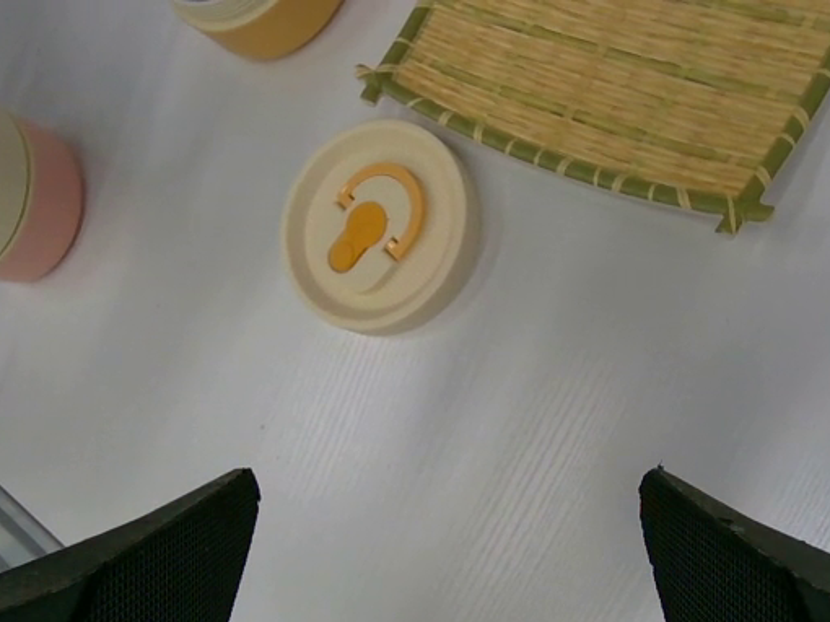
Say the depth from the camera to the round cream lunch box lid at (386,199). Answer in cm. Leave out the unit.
33.9

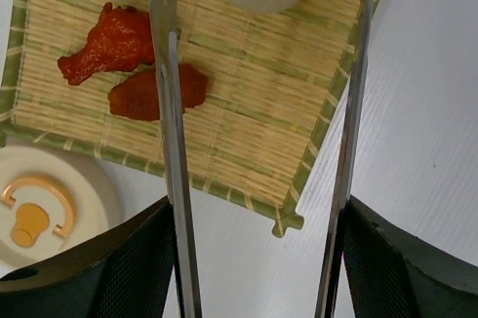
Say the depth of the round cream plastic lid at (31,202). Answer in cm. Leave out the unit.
27.6

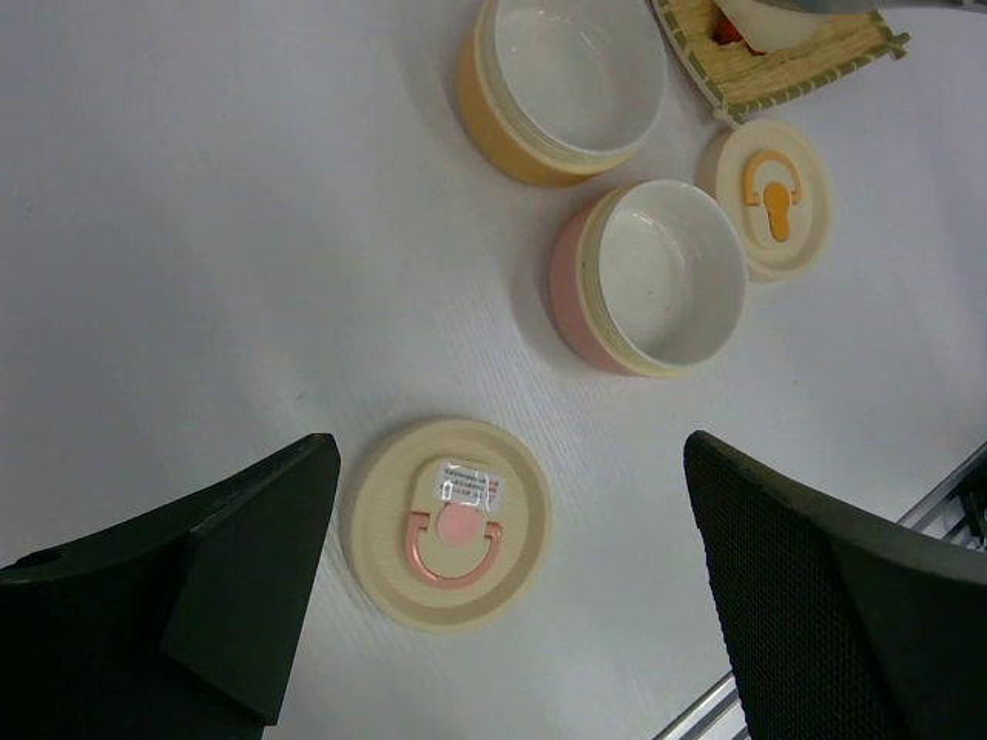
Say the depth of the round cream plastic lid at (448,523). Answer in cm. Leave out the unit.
32.0

